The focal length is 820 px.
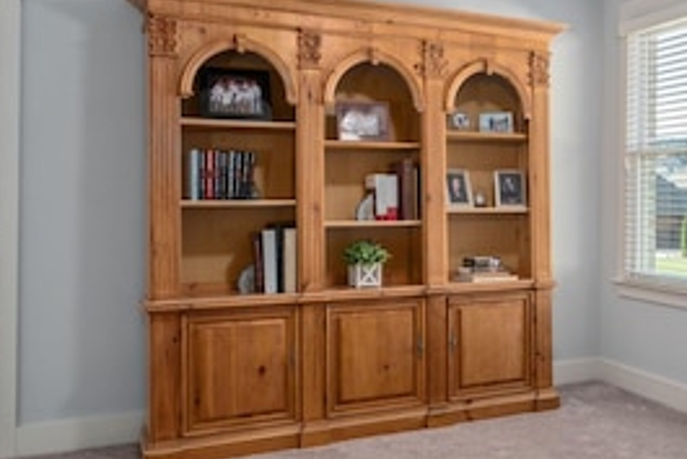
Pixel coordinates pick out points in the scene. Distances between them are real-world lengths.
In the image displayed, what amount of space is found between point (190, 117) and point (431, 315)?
56.4 inches

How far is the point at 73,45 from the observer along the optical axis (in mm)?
3792

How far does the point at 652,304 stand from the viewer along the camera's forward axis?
14.0ft

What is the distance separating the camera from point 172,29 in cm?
356

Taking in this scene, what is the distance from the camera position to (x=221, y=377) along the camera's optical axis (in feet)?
11.9

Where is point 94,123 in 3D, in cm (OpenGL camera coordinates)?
(-108, 47, -383)

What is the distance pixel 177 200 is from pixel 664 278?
250 centimetres

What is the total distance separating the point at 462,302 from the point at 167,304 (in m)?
1.40

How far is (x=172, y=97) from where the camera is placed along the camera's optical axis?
11.6 ft

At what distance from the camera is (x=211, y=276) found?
3968 mm

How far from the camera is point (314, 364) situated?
377 centimetres

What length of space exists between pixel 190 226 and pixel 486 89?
174 centimetres

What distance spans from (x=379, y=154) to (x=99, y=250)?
4.56ft

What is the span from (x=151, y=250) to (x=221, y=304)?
365 millimetres

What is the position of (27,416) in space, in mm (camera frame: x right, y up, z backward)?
(-1336, -801, -3792)

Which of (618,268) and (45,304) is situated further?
(618,268)

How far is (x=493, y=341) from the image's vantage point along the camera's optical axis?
161 inches

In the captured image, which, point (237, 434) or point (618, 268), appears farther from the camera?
point (618, 268)

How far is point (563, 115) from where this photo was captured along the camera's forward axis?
4.63 m

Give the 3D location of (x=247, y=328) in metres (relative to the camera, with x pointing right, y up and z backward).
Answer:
(-0.40, -0.42, -3.67)
